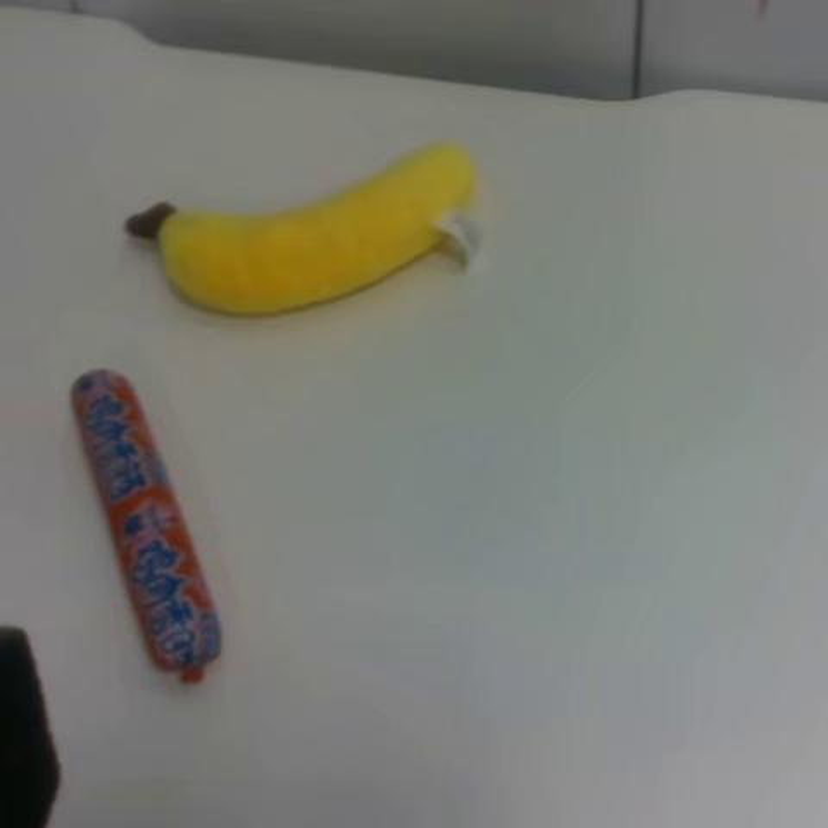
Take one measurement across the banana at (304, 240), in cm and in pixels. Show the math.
True size ≈ 17.0 cm
Endpoints: (164, 272), (475, 202)
Size in the image = √((475 − 164)² + (272 − 202)²) = 319 px
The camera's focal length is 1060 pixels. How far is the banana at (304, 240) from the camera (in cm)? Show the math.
Depth = focal length × true size / size in the image = 1060 × 17.0 / 319 = 56.5 cm
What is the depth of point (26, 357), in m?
0.53
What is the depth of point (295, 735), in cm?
40.1
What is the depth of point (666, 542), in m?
0.45
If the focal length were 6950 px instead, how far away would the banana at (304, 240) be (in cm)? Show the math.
Depth = focal length × true size / size in the image = 6950 × 17.0 / 319 = 370.4 cm
